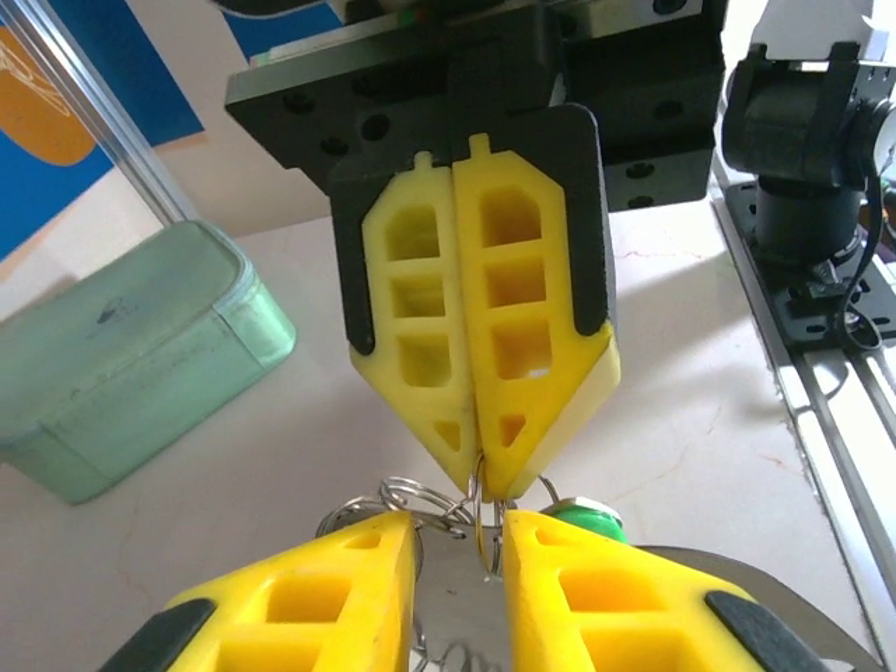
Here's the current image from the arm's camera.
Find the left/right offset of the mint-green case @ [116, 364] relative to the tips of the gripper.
27.5 cm to the left, more or less.
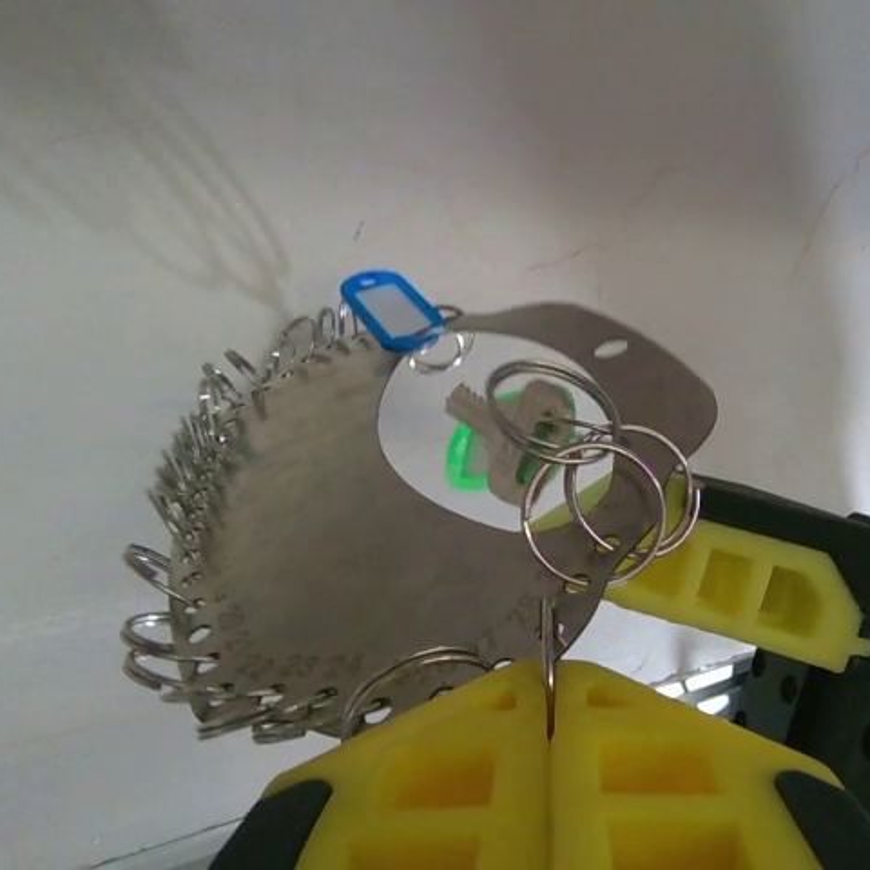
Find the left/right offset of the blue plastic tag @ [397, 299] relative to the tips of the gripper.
5.7 cm to the left, more or less.
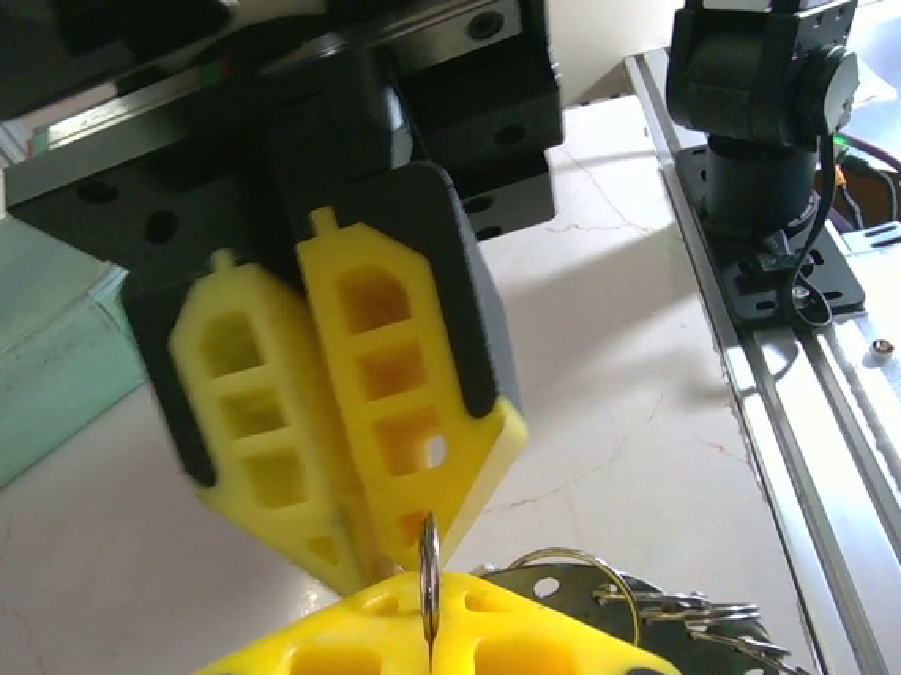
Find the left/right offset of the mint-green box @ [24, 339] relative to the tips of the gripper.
28.5 cm to the left, more or less.
